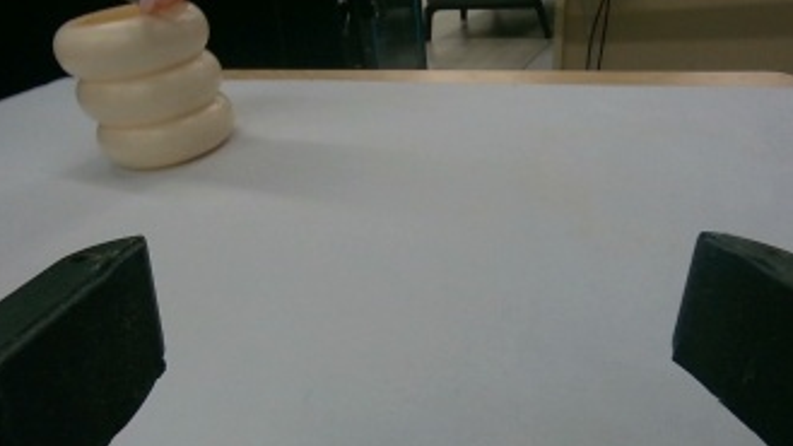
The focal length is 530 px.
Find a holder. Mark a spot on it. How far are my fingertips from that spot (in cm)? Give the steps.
Where the fingertips would meet: pixel (421, 292), depth ~ 11.2 cm
Holder: pixel (148, 83), depth ~ 34.8 cm
Forward = object depth - fingertip depth = 34.8 - 11.2 = 23.6 cm
Right of the fingertips ~ -16.4 cm
Down from the fingertips ~ -12.6 cm
Straight-line distance = sqrt(forward**2 + right**2 + down**2) = sqrt(23.6**2 + (-16.4)**2 + (-12.6)**2) = 31.4 cm
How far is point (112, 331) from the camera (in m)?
0.077
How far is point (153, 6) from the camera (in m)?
0.330
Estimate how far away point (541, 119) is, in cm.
35.7
